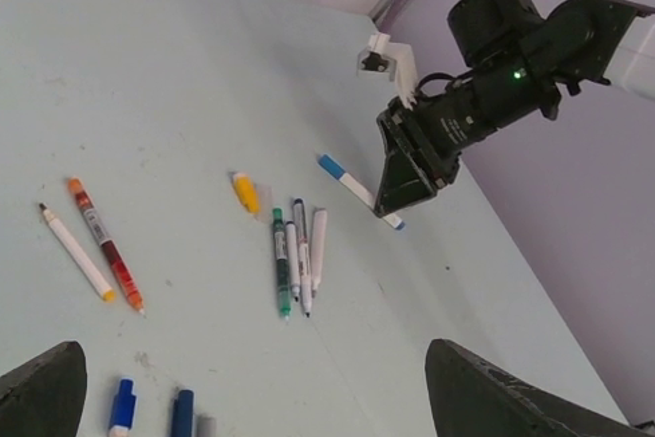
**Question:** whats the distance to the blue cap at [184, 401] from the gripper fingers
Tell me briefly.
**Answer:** Around 10 in to the blue cap at [184, 401].

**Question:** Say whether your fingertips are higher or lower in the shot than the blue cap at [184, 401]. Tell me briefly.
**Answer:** In the shot, the fingertips appear higher than the blue cap at [184, 401].

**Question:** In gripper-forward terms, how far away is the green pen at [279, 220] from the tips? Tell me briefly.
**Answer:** Roughly 12 in.

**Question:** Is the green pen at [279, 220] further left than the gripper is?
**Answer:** nope

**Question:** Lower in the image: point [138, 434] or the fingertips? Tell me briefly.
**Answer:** Point [138, 434] is lower in the image.

